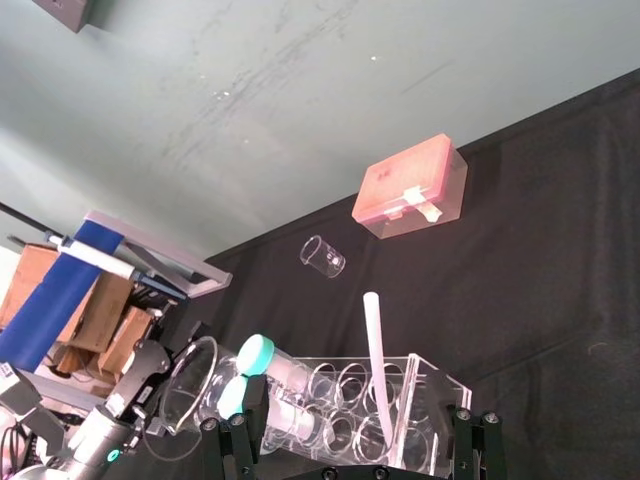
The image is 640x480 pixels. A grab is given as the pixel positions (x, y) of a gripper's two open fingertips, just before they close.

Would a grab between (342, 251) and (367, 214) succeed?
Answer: No

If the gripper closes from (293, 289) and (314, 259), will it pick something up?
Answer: No

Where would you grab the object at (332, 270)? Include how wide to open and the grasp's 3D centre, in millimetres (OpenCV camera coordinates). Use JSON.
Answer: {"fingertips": [[312, 277], [339, 241]], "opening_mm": 60, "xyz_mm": [3, 18, 532]}

